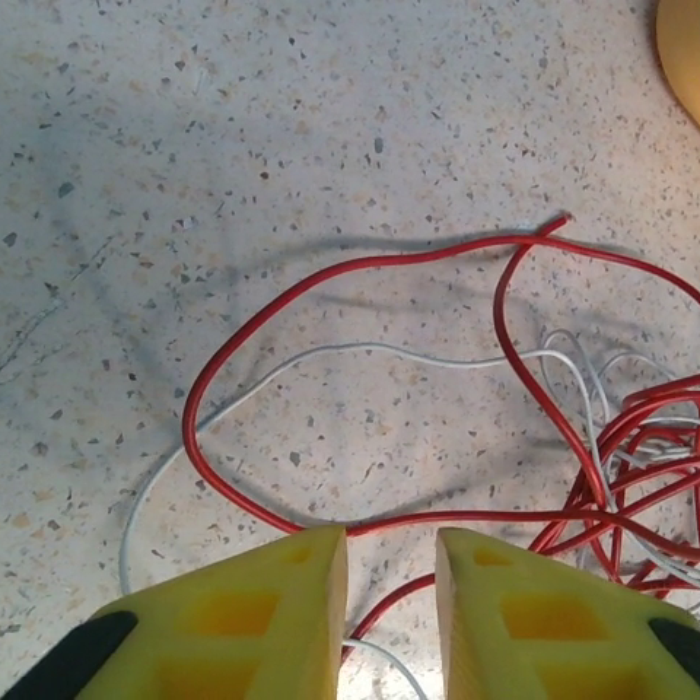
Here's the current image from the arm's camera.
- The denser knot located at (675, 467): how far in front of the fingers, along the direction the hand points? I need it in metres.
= 0.090
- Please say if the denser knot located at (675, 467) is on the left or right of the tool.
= right
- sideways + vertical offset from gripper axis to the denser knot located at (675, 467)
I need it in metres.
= 0.098 to the right / 0.052 down
